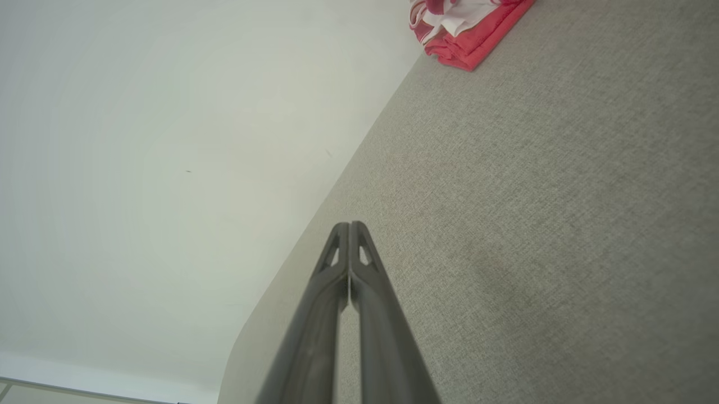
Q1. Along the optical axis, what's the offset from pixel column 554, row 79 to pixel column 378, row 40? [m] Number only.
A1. 0.321

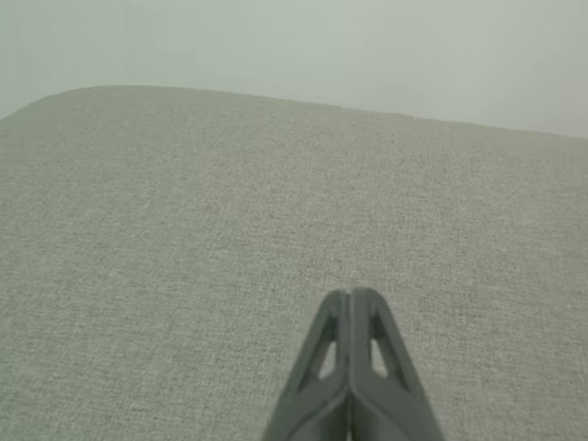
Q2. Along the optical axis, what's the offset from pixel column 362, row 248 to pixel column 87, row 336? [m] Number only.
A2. -0.048

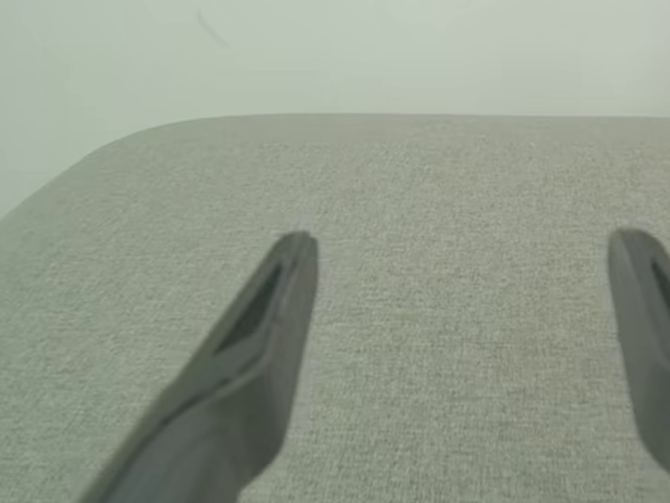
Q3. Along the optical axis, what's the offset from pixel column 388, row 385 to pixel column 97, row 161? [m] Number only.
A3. 0.244

